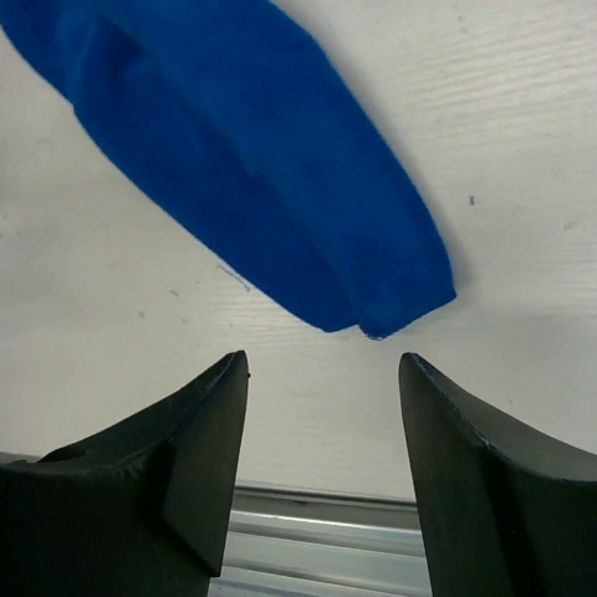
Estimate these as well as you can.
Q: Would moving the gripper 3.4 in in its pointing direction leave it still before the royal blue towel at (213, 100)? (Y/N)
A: Y.
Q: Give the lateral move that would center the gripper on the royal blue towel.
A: Left by 2 in.
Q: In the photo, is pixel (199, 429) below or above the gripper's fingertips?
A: Below.
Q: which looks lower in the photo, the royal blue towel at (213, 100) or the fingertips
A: The fingertips.
